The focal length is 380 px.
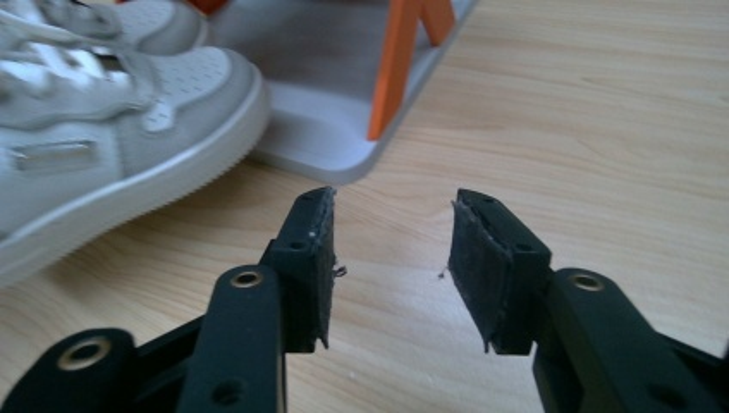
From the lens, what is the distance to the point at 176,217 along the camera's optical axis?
223 mm

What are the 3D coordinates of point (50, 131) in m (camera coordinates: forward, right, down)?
(0.132, -0.112, -0.027)

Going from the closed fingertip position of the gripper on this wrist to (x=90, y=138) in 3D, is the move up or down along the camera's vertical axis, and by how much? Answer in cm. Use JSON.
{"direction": "up", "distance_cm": 3.2}

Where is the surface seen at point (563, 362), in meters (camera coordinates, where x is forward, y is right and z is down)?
(0.067, 0.036, 0.028)

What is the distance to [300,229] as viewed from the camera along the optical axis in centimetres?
8.3

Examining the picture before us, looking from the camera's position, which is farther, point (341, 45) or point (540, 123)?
point (341, 45)

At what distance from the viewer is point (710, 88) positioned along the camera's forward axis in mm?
229

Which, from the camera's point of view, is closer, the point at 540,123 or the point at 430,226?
the point at 430,226

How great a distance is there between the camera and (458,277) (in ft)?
0.341

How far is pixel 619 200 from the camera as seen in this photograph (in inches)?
7.47

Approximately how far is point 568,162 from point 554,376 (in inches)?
6.74

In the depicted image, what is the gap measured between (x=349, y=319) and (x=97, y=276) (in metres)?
0.146

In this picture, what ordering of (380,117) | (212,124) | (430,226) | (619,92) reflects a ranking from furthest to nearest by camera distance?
(619,92) → (380,117) → (430,226) → (212,124)

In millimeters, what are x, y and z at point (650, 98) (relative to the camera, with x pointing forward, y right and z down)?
(230, 178, -66)

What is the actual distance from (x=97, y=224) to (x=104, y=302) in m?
0.072

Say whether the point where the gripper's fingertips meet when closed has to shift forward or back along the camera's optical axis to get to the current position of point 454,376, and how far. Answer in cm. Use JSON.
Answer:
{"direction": "forward", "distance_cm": 3.9}

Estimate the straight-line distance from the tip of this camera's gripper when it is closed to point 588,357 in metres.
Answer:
0.064

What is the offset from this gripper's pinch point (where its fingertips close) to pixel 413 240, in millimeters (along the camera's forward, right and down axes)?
(80, 17, 11)

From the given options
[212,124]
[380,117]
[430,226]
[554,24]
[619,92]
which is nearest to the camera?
[212,124]

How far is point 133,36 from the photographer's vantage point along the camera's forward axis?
0.196 metres

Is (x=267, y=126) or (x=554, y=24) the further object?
(x=554, y=24)

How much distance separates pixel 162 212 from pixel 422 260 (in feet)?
0.523

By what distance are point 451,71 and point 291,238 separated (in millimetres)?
235

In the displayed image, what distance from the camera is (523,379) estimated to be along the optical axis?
147 millimetres

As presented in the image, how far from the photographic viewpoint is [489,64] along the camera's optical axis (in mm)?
272

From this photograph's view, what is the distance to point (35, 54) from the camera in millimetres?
159

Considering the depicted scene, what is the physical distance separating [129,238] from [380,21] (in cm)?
25.0
